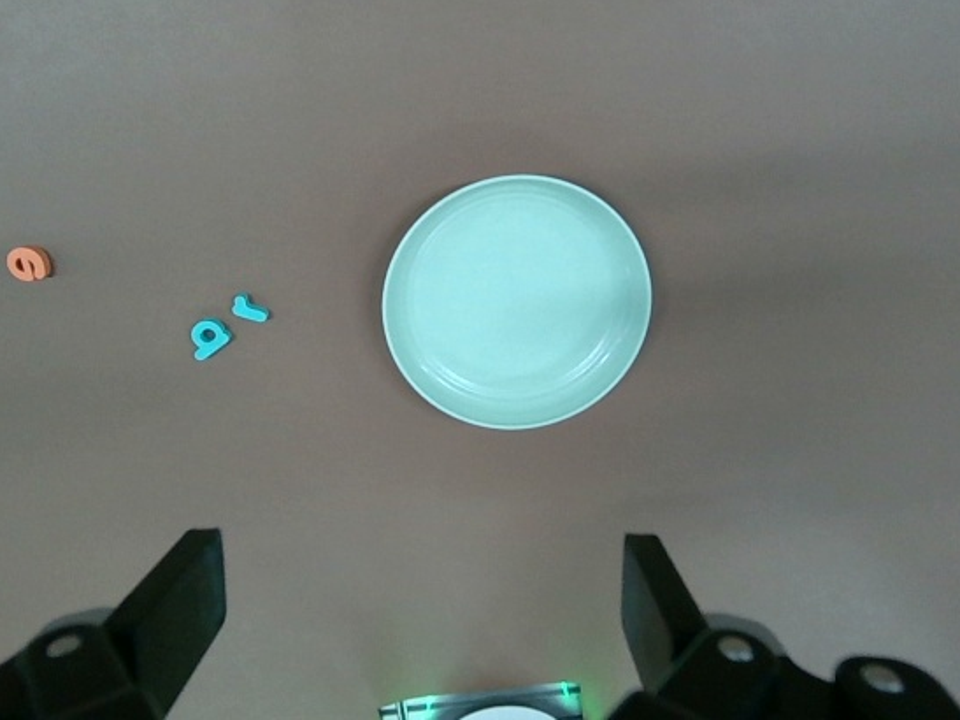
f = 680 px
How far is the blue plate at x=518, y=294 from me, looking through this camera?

Roughly 51.8 cm.

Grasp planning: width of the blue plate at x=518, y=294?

I'd say 19.7 cm.

